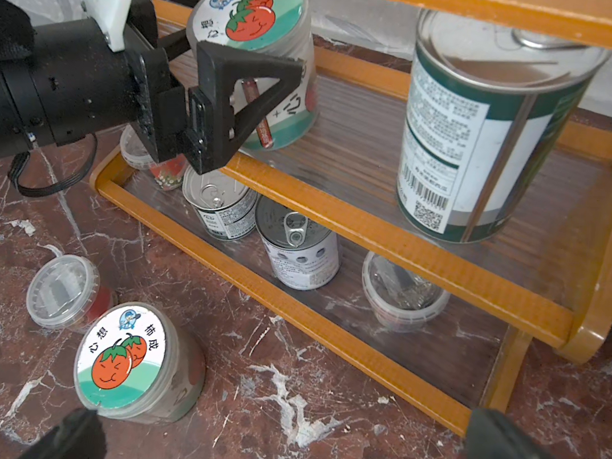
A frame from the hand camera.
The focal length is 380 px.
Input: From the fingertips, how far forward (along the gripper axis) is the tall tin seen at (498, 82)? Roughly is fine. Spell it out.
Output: Ninety millimetres
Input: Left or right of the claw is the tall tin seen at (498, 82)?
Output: Right
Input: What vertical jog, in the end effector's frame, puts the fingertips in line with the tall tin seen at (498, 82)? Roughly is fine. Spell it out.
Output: Sixty-one millimetres up
